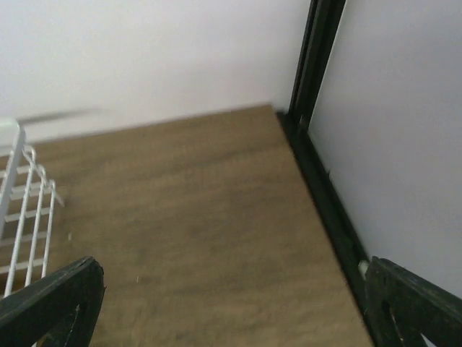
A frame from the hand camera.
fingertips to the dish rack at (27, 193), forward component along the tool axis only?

Approximately 0.191 m.

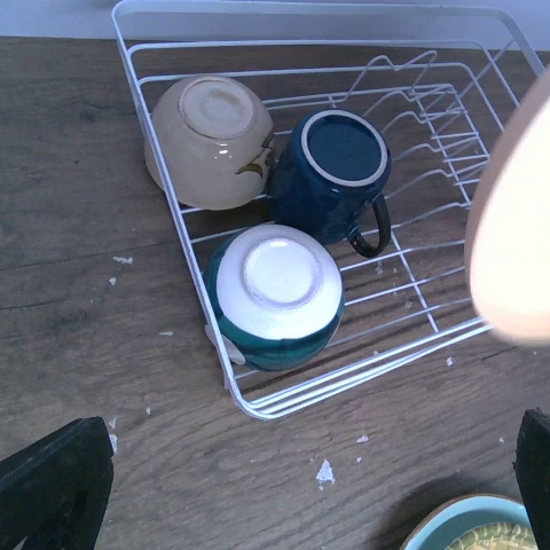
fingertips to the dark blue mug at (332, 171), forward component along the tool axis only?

Approximately 0.266 m.

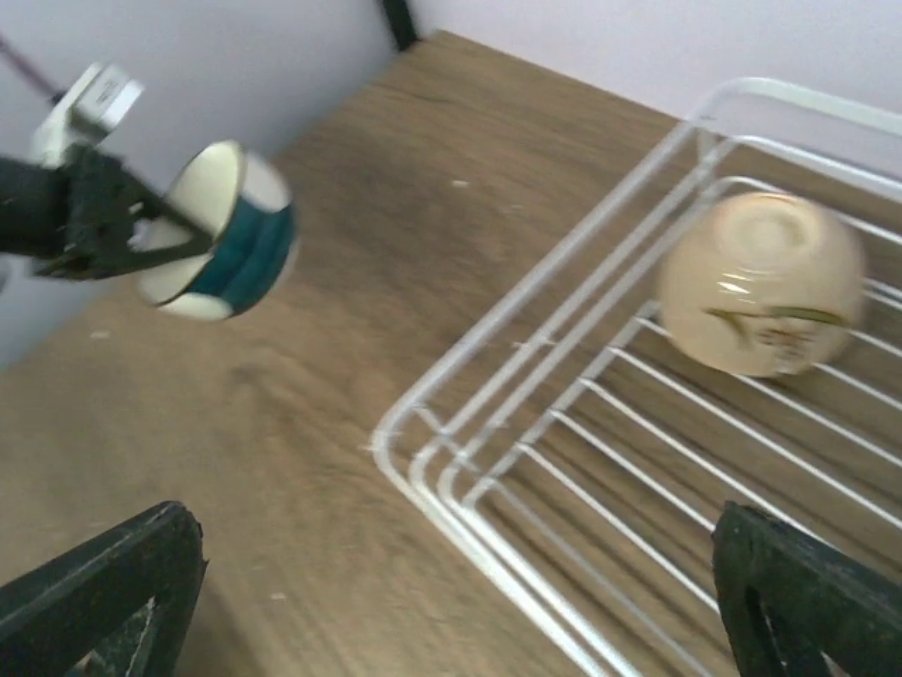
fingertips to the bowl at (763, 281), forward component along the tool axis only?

Approximately 0.208 m.

